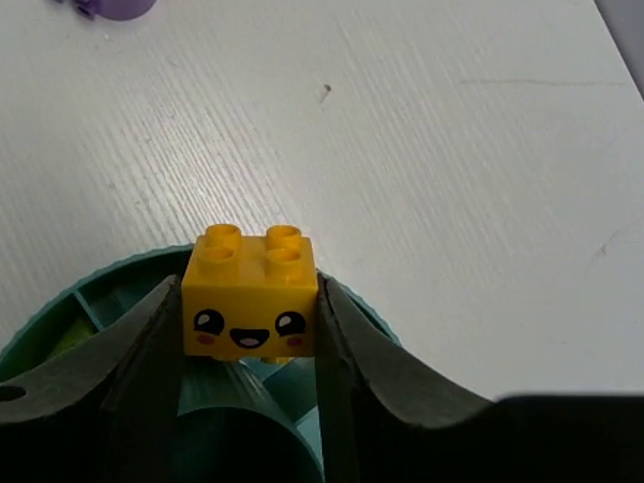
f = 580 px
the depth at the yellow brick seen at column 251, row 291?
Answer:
5.2 in.
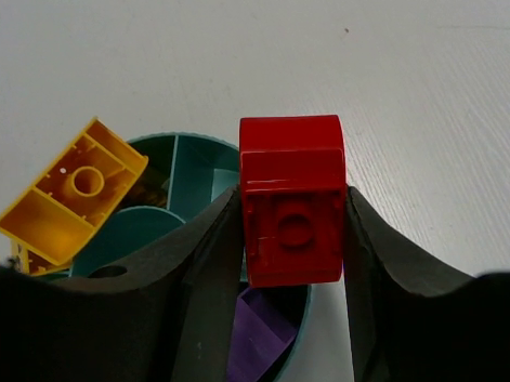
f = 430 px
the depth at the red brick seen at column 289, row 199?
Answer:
5.2 in.
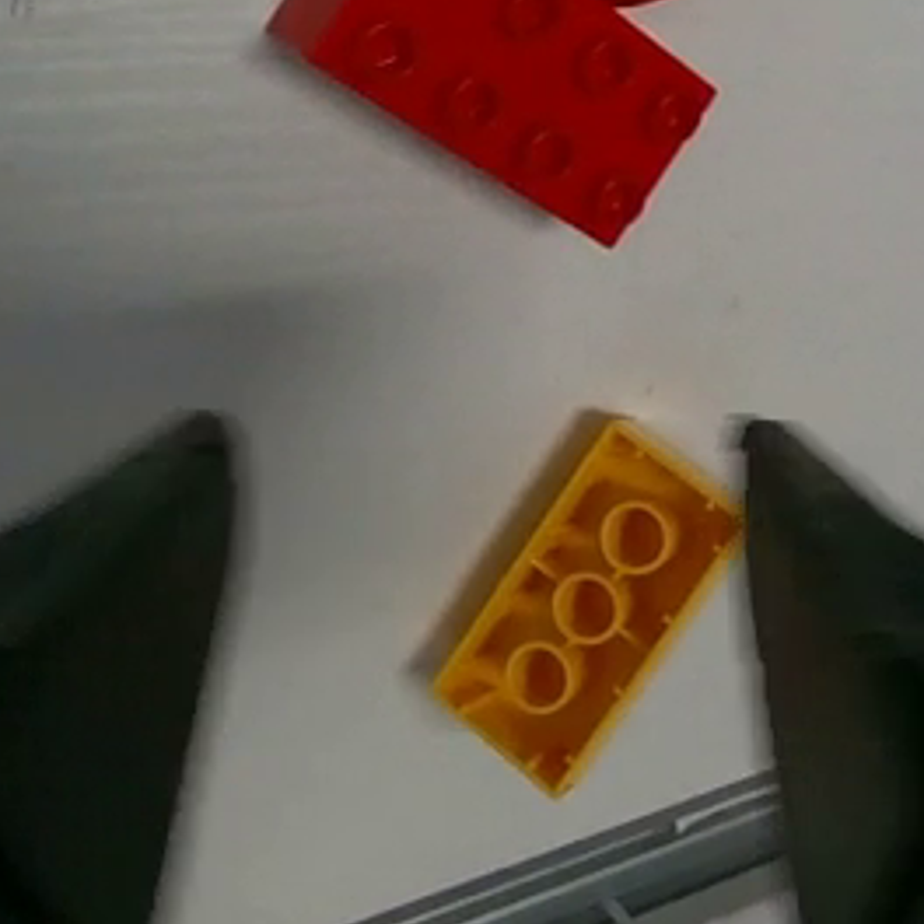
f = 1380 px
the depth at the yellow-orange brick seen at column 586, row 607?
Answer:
10.2 in.
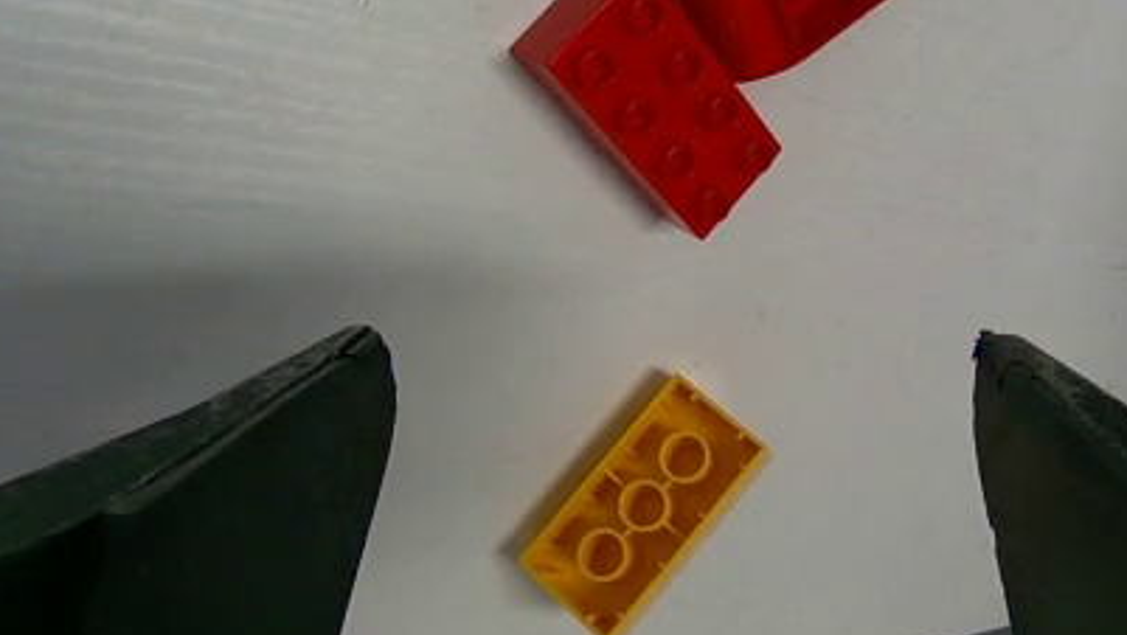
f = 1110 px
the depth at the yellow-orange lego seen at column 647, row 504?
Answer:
11.4 in.
